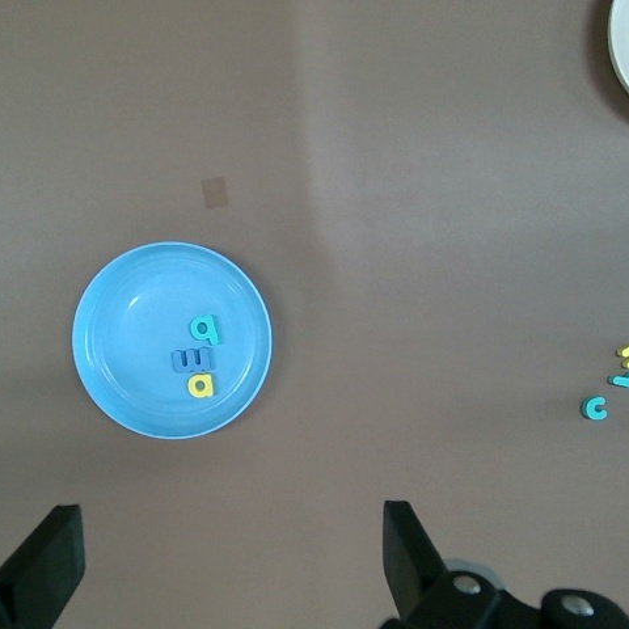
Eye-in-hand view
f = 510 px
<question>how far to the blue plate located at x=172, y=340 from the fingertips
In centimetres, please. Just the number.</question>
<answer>37.4</answer>
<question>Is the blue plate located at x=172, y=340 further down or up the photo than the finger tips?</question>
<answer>up</answer>
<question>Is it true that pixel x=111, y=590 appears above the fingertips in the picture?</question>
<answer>no</answer>
